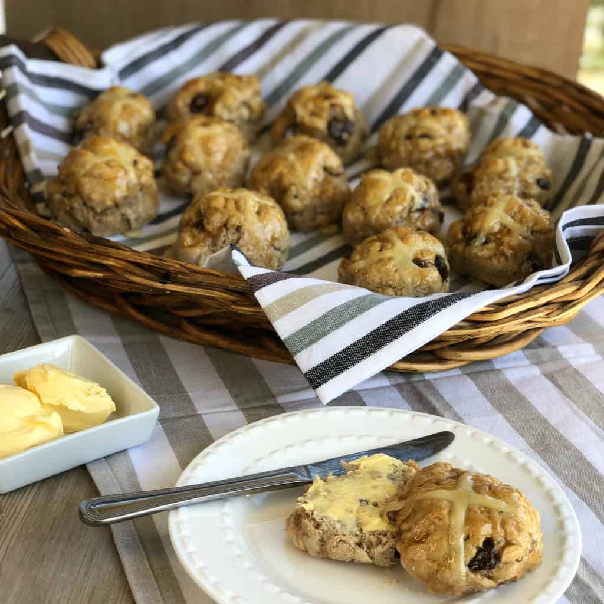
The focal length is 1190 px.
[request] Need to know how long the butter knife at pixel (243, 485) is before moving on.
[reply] 190 millimeters.
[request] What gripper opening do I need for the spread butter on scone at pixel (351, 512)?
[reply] 67 millimeters.
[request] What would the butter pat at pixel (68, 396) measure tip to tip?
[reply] 54 millimeters.
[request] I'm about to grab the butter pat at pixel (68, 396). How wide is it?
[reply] 29 millimeters.
